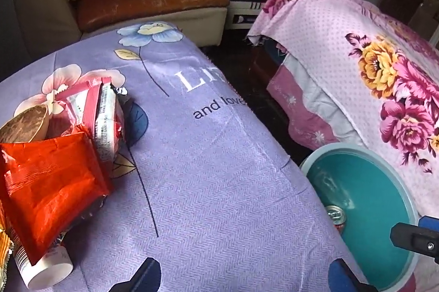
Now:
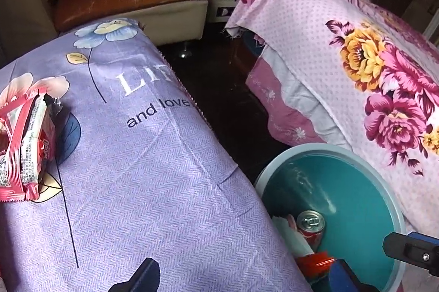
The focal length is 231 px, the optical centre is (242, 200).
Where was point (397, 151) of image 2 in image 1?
[409, 152]
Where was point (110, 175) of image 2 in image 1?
[185, 157]
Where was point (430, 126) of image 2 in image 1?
[437, 129]
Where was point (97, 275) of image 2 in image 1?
[179, 243]
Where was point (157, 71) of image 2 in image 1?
[212, 72]
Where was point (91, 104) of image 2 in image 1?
[153, 96]
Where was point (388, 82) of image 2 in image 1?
[401, 90]
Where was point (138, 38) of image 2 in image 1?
[184, 41]
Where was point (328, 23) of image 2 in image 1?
[347, 36]
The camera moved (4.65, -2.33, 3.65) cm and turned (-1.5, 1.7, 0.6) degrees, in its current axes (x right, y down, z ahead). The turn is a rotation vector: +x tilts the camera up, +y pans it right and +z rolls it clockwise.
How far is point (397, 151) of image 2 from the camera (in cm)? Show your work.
In image 1: (409, 152)
Lens distortion: too large to triangulate
Depth ~ 34.7 cm
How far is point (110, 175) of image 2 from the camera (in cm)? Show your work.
In image 1: (185, 157)
Lens distortion: too large to triangulate
Depth ~ 15.8 cm
